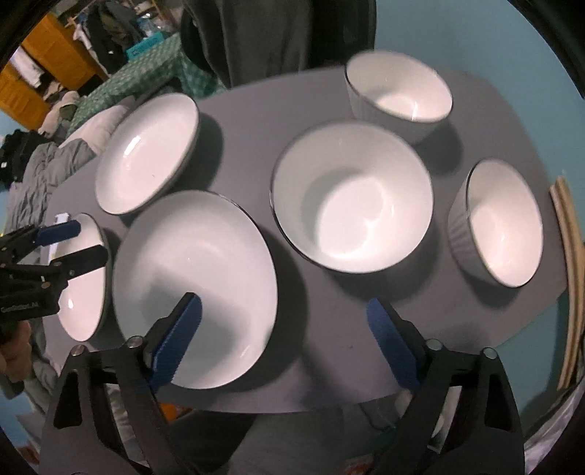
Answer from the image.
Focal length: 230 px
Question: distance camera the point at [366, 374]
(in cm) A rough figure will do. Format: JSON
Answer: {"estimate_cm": 14}

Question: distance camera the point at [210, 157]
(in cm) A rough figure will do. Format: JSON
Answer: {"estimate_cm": 21}

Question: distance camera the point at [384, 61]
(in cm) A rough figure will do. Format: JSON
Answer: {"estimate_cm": 15}

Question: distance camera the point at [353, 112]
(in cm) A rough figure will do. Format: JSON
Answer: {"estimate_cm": 19}

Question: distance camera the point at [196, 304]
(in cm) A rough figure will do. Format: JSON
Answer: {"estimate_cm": 9}

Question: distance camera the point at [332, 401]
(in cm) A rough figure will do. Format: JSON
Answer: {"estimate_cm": 14}

